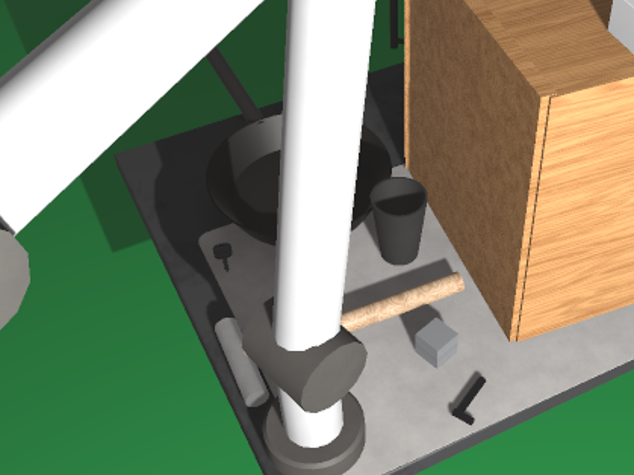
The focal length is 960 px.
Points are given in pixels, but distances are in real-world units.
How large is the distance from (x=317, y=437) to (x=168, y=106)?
1.988m

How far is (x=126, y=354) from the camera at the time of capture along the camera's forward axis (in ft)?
7.241

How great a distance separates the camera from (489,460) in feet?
6.398

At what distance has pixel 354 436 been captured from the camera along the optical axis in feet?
3.202

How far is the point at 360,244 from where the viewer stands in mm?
1205

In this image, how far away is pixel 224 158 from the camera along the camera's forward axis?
1.285 meters

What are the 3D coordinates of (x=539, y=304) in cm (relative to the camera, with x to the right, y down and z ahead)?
(24.7, 7.5, 104.5)

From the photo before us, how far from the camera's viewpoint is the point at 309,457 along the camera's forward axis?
964mm

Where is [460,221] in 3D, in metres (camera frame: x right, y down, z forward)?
(0.172, -0.019, 1.135)

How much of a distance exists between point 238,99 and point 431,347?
0.489 meters

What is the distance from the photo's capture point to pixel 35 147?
0.482 m

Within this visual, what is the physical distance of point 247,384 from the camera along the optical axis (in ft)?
3.416

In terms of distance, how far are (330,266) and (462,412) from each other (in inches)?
12.10

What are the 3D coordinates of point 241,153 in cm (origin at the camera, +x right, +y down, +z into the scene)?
(-10.1, -11.4, 130.5)

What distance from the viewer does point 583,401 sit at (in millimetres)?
2028
